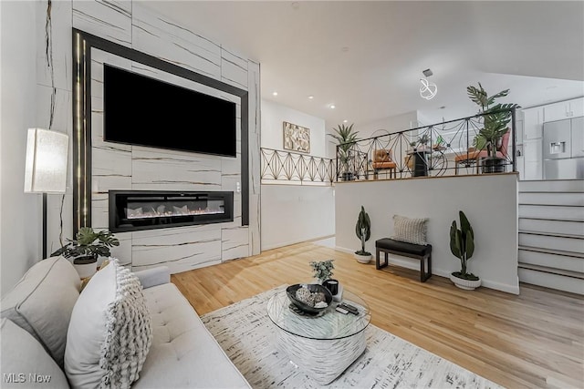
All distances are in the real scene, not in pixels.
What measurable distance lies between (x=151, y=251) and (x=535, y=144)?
9.27 m

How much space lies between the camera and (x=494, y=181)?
288 cm

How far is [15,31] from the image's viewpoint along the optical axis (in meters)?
1.82

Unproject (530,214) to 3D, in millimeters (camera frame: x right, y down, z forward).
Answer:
(3830, 322, 3602)

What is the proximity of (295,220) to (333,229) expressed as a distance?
5.61ft

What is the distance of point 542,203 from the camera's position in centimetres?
364

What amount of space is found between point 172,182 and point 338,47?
3.47 m

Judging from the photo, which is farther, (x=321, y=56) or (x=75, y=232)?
(x=321, y=56)

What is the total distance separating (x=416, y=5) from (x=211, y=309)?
4.46 meters

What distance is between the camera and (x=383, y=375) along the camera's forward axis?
59.3 inches

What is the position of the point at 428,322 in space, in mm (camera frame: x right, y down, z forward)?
(1280, 1207, 2105)

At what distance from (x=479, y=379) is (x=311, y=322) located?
1.15m

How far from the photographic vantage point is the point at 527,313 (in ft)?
7.43

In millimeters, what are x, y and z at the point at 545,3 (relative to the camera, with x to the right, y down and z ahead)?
(2812, -2128, 2492)

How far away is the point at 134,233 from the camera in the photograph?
9.89 ft

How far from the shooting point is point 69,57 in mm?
2570

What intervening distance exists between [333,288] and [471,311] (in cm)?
166

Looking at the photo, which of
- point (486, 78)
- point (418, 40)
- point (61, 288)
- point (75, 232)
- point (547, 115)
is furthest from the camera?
point (547, 115)

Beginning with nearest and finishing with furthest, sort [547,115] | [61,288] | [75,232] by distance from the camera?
[61,288]
[75,232]
[547,115]

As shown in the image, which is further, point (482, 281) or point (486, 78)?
point (486, 78)

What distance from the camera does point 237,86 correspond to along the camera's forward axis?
4.05m

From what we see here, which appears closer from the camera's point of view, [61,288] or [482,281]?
[61,288]

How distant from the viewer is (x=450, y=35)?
344cm
